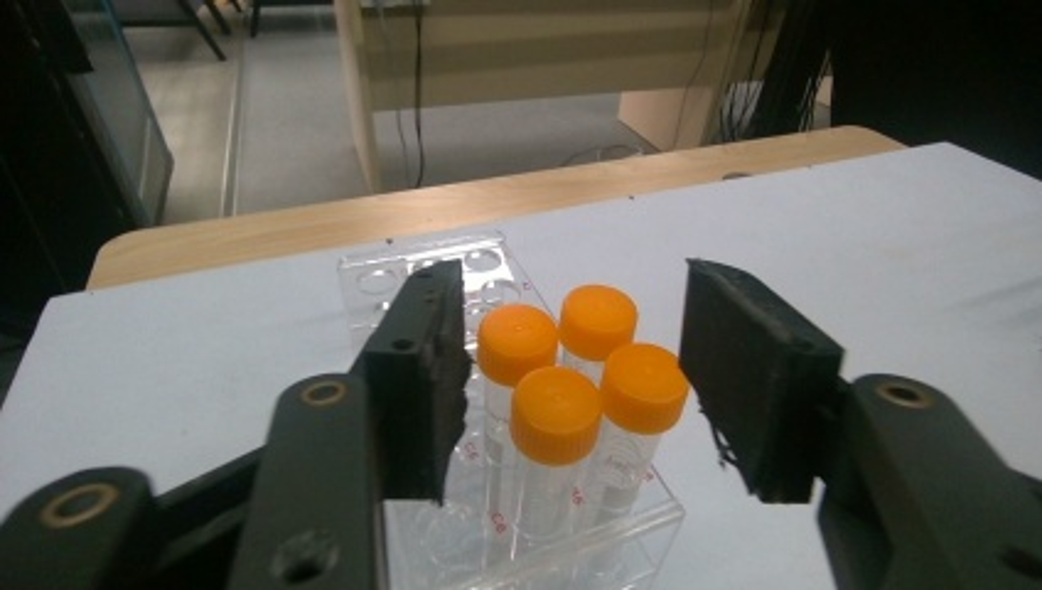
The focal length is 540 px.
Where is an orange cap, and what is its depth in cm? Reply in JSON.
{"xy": [554, 406], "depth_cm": 11.9}
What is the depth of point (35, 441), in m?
0.242
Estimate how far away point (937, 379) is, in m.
0.299
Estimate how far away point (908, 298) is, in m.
0.356
